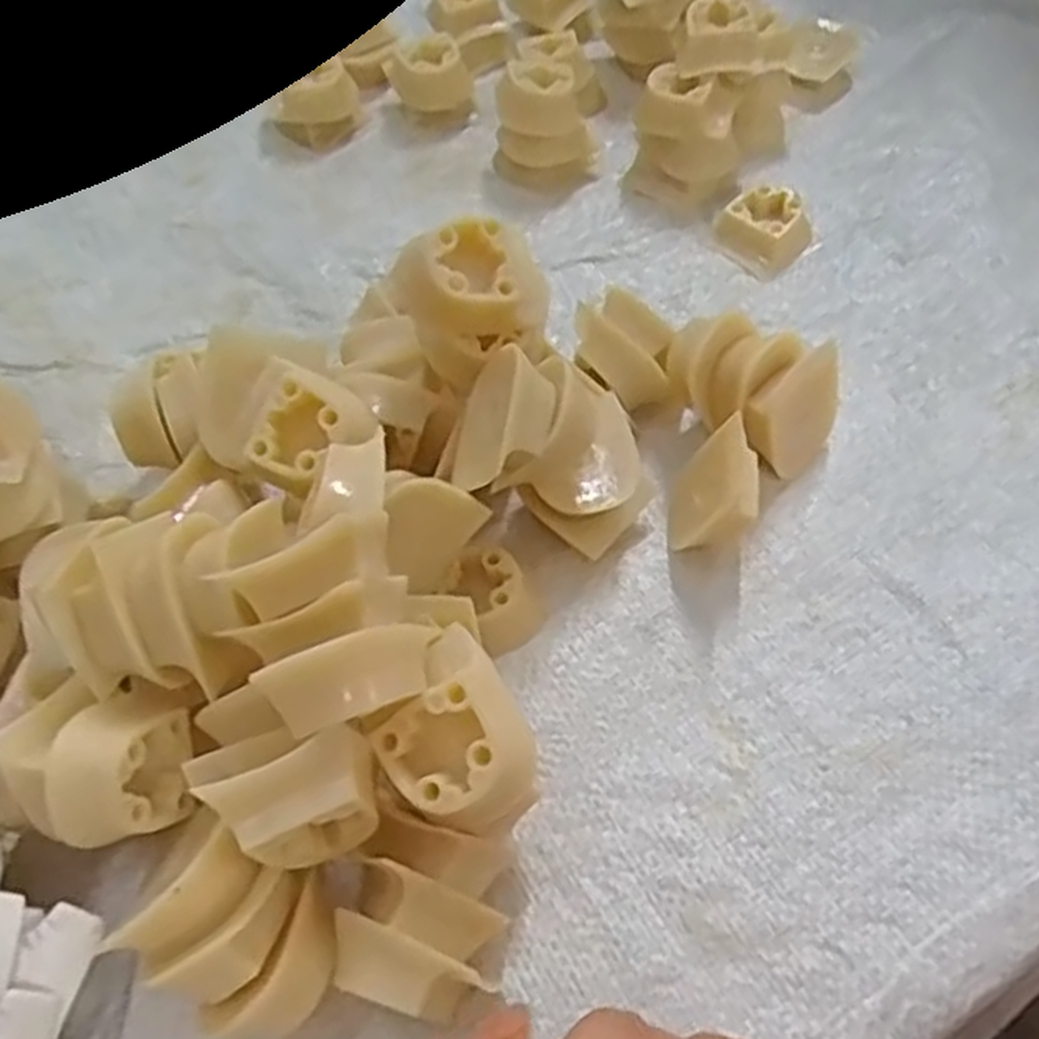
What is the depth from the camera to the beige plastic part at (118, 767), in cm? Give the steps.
Edges: (119, 692), (118, 841)
Actual span across the view: about 4.1 cm
Span in the image = sqrt((119 - 118)^2 + (841 - 692)^2) = 149 px
Focal length: about 950 px
Distance = focal length * actual span / span in the image = 950 * 4.1 / 149 = 26.1 cm
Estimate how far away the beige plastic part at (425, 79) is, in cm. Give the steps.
Edges: (387, 76), (471, 76)
Actual span across the view: about 4.3 cm
Span in the image = 471 - 387 = 84 px
Distance = focal length * actual span / span in the image = 950 * 4.3 / 84 = 48.6 cm
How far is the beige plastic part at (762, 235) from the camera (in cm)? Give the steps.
Edges: (797, 193), (735, 255)
Actual span across the view: about 4.0 cm
Span in the image = sqrt((797 - 735)^2 + (255 - 193)^2) = 88 px
Distance = focal length * actual span / span in the image = 950 * 4.0 / 88 = 43.2 cm
